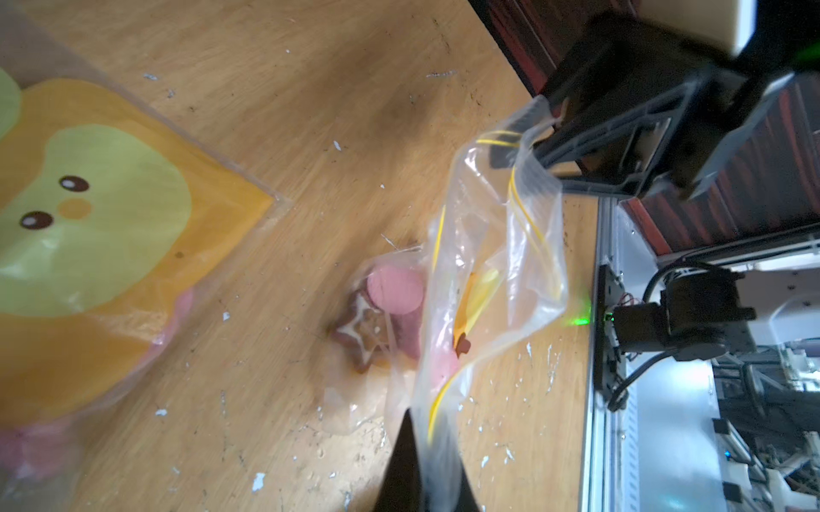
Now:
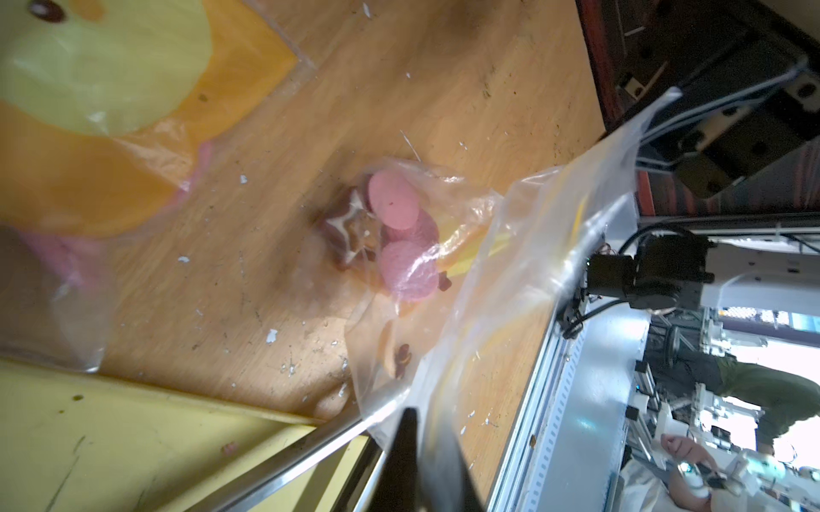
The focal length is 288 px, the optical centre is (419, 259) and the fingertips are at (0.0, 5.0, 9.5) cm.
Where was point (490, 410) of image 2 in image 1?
out of view
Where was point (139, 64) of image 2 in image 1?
[118, 242]
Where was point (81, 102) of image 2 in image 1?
[57, 288]
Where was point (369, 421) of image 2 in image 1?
out of view
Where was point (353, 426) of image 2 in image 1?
out of view
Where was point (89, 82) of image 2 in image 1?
[68, 269]
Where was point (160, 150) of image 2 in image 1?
[133, 312]
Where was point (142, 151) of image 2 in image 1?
[114, 318]
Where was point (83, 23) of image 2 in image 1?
[69, 222]
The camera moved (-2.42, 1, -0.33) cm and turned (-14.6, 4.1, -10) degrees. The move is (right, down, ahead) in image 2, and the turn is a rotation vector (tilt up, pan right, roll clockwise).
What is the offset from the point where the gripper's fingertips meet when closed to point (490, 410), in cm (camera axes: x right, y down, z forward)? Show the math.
Match in image 1: out of view, so can't triangulate
Estimated depth ≈ 32.7 cm
Right of the camera ≈ 8.0 cm
Down from the camera ≈ 16.1 cm
Offset = (right, down, depth) - fingertips = (8.0, 16.1, 32.7) - (0.0, 5.0, 9.5) = (8.0, 11.1, 23.2) cm
Between the fingers? no
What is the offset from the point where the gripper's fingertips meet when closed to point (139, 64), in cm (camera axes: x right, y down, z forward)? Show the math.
Match in image 1: (118, 242)
Lens distortion: small
With the camera's turn undone = (118, 242) rotated by (14.6, -4.1, 10) degrees = (60, 96)
Shift in x = 60 - 139 = -79 px
Pixels from centre = 60 - 419 = -359 px
Depth = (focal length * move right - pixels from centre * move ahead) / shift = (288 * (-2.42) - (-359) * (-0.33)) / (-79) = (-696.96 - 118.47) / (-79) = -815.43 / (-79) = 10.3 cm
Right of the camera ≈ -10.1 cm
Down from the camera ≈ -6.5 cm
Offset = (right, down, depth) - fingertips = (-10.1, -6.5, 10.3) - (0.0, 5.0, 9.5) = (-10.1, -11.5, 0.8) cm
Between the fingers? no
